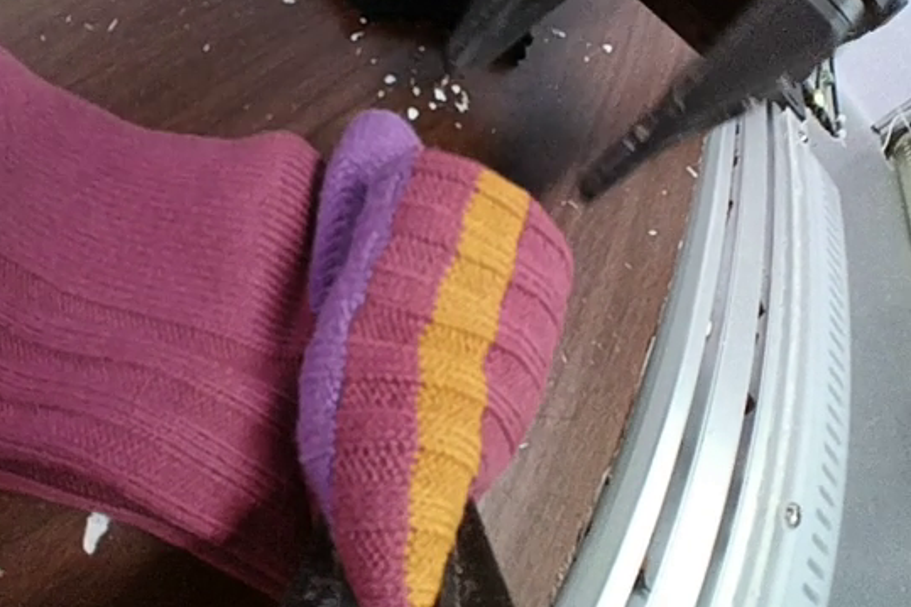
Please report the distance between the fingertips and the sock located at (78, 323). Answer: ~66 mm
